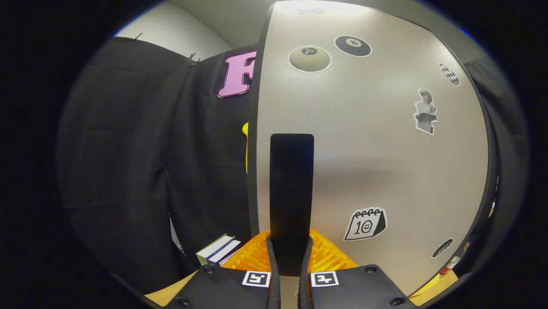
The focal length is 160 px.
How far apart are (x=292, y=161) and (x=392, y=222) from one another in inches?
5.47

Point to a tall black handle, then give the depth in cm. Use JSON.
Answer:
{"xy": [291, 188], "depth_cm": 11.0}

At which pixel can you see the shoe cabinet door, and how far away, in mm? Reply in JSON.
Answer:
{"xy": [392, 168], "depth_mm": 129}

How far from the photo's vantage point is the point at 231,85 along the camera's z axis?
75.3cm

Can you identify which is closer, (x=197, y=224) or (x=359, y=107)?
(x=359, y=107)

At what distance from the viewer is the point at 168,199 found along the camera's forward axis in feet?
2.493

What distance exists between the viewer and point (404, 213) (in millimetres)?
122

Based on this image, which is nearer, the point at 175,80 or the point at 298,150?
the point at 298,150

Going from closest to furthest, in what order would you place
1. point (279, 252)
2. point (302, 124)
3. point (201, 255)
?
point (279, 252)
point (302, 124)
point (201, 255)

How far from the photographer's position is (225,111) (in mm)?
747

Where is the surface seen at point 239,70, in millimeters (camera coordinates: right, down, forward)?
(-200, -517, 750)

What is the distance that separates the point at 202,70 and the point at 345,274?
1.175m

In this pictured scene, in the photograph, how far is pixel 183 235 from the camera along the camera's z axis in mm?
756

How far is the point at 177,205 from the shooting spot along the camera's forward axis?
2.543 ft

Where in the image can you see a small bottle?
(451, 263)

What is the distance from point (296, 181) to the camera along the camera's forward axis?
109mm

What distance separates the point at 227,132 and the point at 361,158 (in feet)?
2.233

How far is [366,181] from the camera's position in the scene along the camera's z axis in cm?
13.5

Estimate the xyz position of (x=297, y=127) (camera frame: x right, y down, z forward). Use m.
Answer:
(0.022, -0.030, 0.149)

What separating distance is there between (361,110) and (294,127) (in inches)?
2.75
